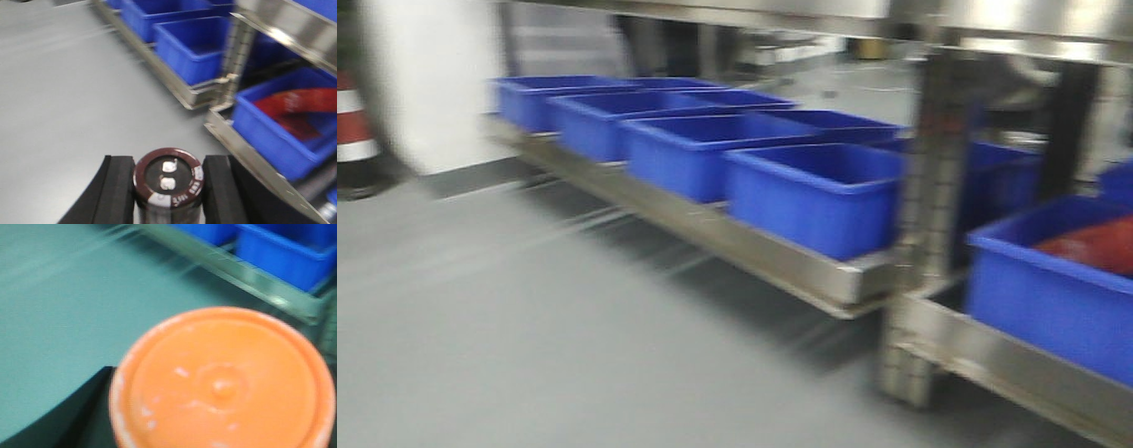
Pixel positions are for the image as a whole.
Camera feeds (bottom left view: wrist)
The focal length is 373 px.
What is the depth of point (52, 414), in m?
0.10
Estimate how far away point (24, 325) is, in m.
1.59
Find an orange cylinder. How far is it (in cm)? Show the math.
Position in the image: (222, 391)
Edge pixels: (109, 394), (334, 394)
Apparent size = 334 − 109 = 225 px
Real size ≈ 5.4 cm
Distance = focal length × real size ÷ apparent size = 373 × 5.4 ÷ 225 = 9.0 cm
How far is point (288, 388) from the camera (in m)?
0.09
